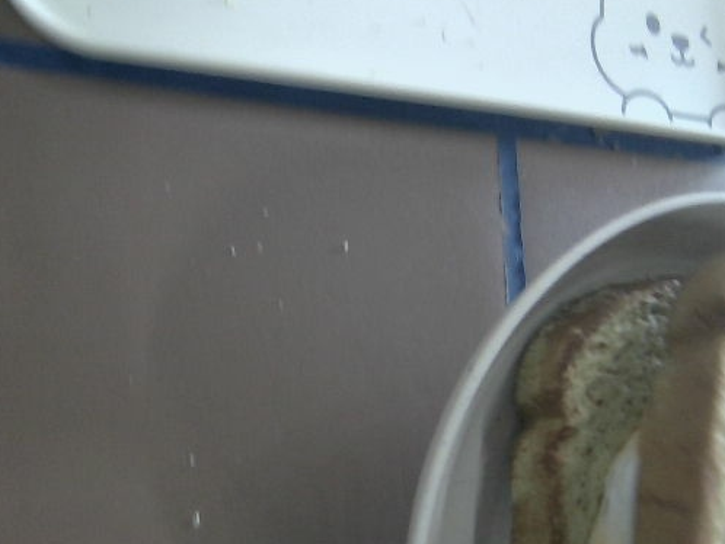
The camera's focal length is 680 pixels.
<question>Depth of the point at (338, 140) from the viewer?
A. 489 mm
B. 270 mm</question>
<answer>B</answer>
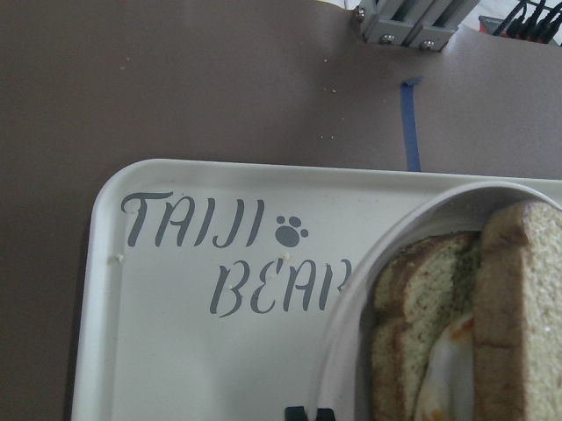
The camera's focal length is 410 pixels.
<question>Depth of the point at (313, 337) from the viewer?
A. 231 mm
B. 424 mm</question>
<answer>A</answer>
